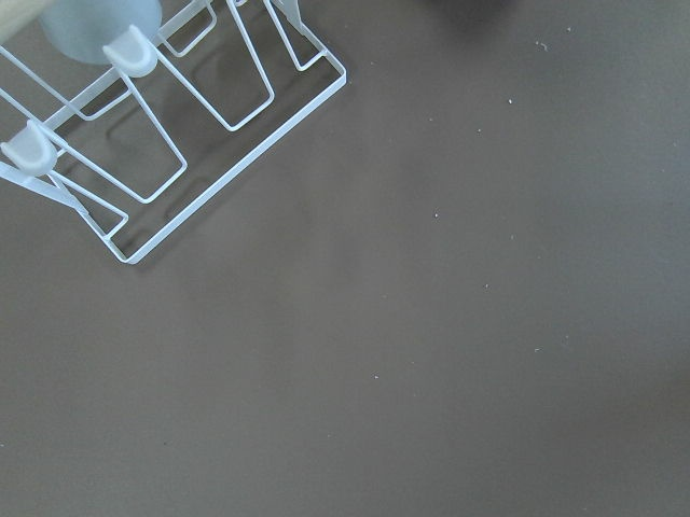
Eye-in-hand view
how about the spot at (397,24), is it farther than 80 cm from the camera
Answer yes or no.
no
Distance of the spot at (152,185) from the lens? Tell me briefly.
The spot at (152,185) sits 39.7 cm from the camera.
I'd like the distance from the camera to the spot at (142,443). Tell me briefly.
The z-distance from the camera to the spot at (142,443) is 37.3 cm.
